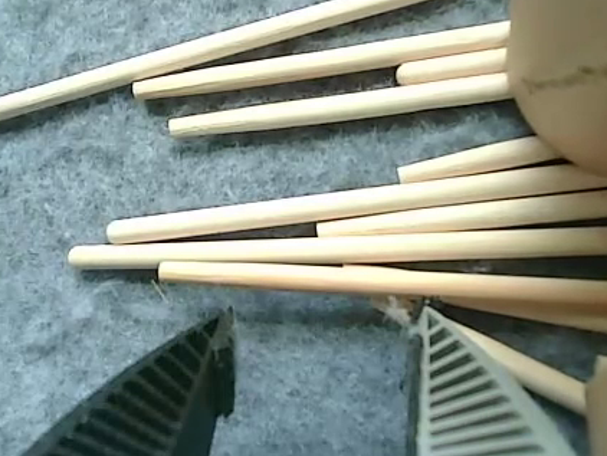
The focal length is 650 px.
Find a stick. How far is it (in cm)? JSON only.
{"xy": [547, 179], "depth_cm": 13.0}
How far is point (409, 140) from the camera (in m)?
0.141
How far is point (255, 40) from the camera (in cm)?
14.8
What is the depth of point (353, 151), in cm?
14.3
